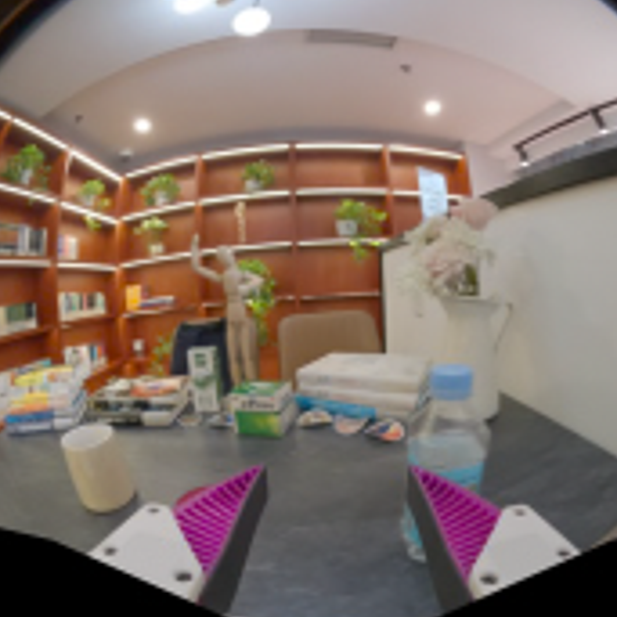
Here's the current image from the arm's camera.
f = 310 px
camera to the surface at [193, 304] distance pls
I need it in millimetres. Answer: 2525 millimeters.
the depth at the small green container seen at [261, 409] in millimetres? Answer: 483 millimeters.
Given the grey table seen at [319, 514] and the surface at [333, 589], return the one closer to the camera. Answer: The surface at [333, 589].
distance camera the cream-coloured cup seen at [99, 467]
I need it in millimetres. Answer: 264 millimeters.
